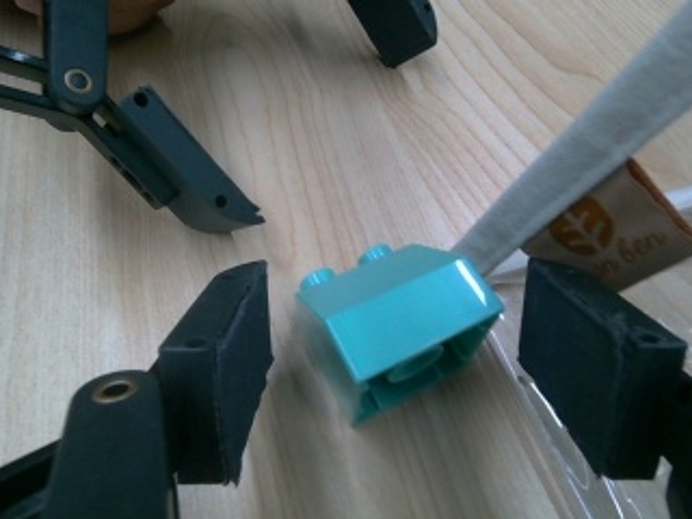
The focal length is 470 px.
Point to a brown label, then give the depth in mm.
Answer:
(613, 232), 78 mm

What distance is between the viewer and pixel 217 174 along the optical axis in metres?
0.11

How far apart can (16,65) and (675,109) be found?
0.11 m

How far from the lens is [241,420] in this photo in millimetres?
74

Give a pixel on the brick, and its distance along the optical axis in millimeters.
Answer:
(401, 318), 85 millimeters

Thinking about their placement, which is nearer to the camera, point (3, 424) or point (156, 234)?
point (3, 424)

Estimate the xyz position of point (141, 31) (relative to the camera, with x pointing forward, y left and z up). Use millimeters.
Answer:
(185, 80, 89)

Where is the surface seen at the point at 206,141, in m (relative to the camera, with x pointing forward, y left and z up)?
(0.154, 0.045, 0.038)

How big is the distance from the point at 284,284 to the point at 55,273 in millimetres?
61

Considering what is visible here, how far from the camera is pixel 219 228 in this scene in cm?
12.0

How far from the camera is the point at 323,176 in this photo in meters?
0.15

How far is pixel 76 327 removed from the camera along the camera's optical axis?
117 millimetres

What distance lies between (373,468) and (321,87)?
0.13 meters

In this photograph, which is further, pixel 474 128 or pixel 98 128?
pixel 474 128

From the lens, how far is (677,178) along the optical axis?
0.14 meters

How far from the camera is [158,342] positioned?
0.12 m

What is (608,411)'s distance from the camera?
6.6cm

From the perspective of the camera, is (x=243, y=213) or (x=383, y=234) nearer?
(x=243, y=213)

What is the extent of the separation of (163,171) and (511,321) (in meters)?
0.09
